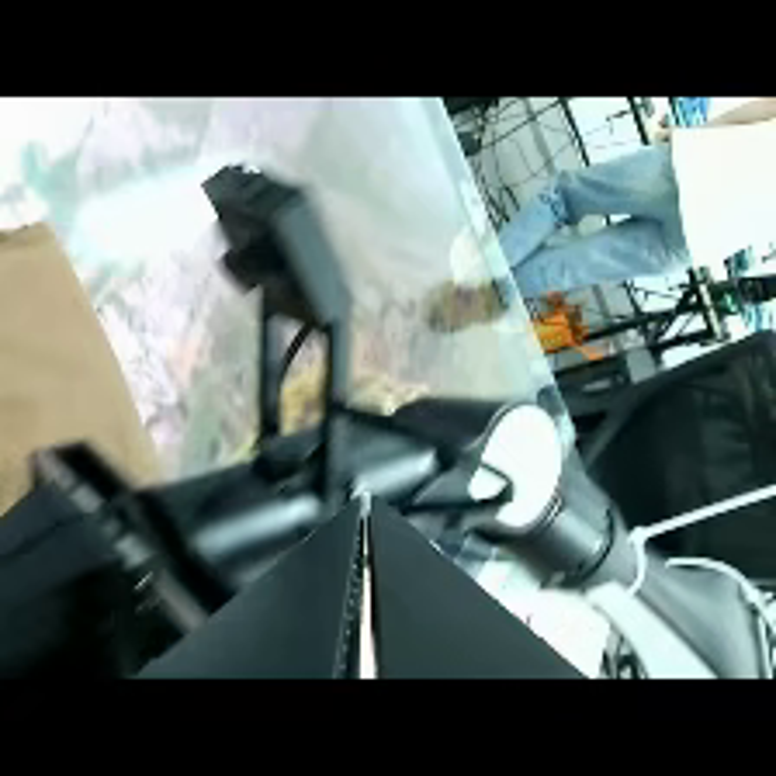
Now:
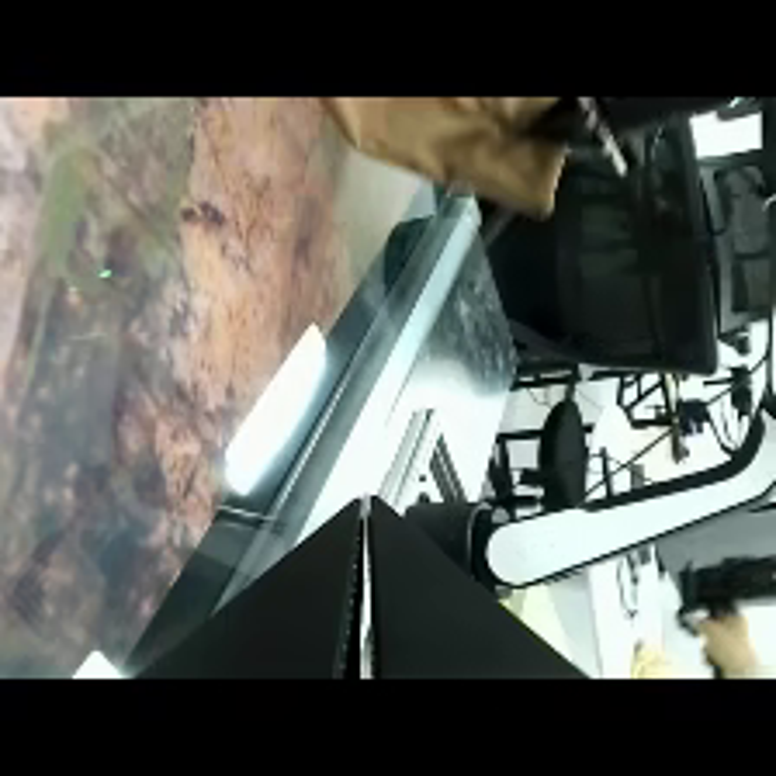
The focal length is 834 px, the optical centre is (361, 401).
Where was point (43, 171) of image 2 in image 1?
[191, 407]
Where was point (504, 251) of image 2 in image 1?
[610, 467]
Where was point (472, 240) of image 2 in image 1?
[568, 457]
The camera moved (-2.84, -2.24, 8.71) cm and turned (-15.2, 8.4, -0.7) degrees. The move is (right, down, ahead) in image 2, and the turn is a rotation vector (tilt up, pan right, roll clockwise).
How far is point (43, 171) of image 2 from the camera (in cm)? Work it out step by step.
Match in image 1: (191, 407)
Lens distortion: small
Corrected for the turn = (191, 407) rotated by (15.2, -8.4, 0.7) degrees = (51, 173)
Disparity in x = 51 - 43 = 8 px, too small to triangulate
Estimated depth ≈ 44.2 cm
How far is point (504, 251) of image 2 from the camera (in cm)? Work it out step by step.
Match in image 1: (610, 467)
Lens distortion: small
Corrected for the turn = (610, 467) rotated by (15.2, -8.4, 0.7) degrees = (484, 247)
Disparity in x = 484 - 504 = -20 px
Pixels from centre = 484 - 361 = 123 px
Depth = (focal length * move right - pixels from centre * move ahead) / disparity = (834 * (-2.84) - 123 * 8.71) / (-20) = (-2368.56 - 1071.33) / (-20) = -3439.89 / (-20) = 172.0 cm
